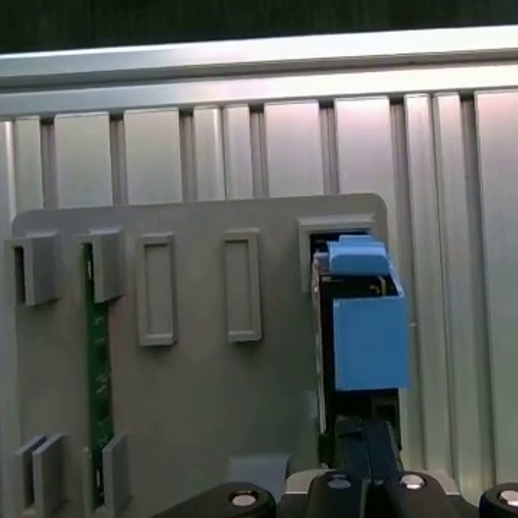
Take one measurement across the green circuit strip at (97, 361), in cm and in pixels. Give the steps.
Actual span ≈ 12.5 cm
Opposite edges: (93, 251), (103, 493)
Apparent span = √((103 - 93)² + (493 - 251)²) = 242 px
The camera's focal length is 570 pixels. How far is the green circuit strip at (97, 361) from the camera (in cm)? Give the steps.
Depth = focal length × actual span / apparent span = 570 × 12.5 / 242 = 29.4 cm
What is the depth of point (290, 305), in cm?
31.1
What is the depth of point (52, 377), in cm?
30.9
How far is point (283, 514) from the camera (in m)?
0.106
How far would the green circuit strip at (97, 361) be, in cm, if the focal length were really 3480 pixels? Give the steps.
Depth = focal length × actual span / apparent span = 3480 × 12.5 / 242 = 179.8 cm
